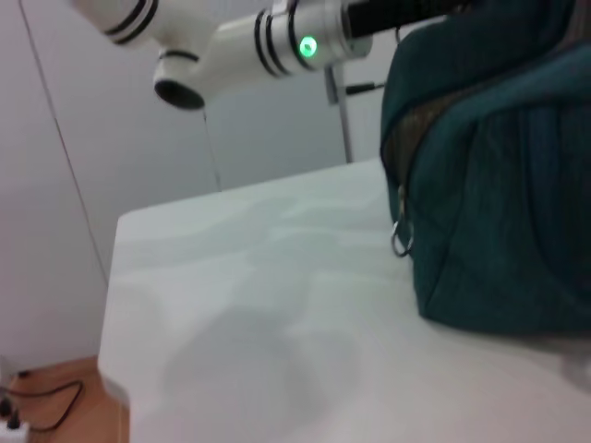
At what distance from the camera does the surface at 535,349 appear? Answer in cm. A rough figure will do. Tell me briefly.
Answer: Depth: 38 cm.
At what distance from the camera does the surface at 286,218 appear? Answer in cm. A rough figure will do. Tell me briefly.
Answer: Depth: 67 cm.
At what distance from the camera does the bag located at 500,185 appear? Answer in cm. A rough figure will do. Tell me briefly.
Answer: Depth: 30 cm.
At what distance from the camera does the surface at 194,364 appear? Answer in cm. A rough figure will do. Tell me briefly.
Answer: Depth: 40 cm.
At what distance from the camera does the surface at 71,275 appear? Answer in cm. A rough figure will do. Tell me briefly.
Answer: Depth: 164 cm.
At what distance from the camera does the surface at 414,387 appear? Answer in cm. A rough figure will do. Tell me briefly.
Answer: Depth: 36 cm.
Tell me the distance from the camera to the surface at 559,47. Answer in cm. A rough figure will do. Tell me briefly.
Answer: Somewhere near 36 cm.
